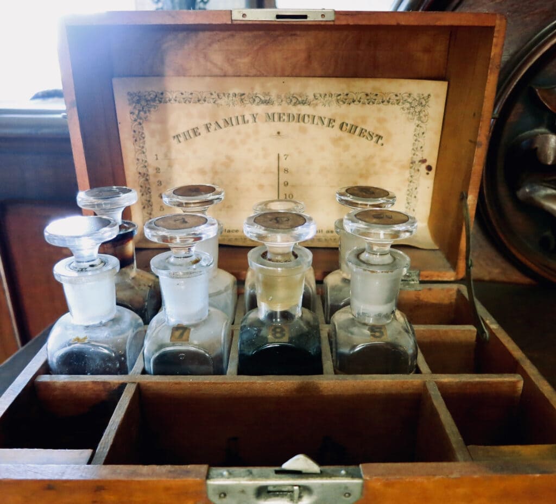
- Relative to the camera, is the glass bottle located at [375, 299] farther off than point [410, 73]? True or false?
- False
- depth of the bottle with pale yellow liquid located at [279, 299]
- The bottle with pale yellow liquid located at [279, 299] sits about 353 mm away.
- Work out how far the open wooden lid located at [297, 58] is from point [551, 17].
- approx 170 mm
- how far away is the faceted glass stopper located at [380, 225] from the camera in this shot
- Its depth is about 343 mm.
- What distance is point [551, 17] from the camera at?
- Looks like 445 mm.
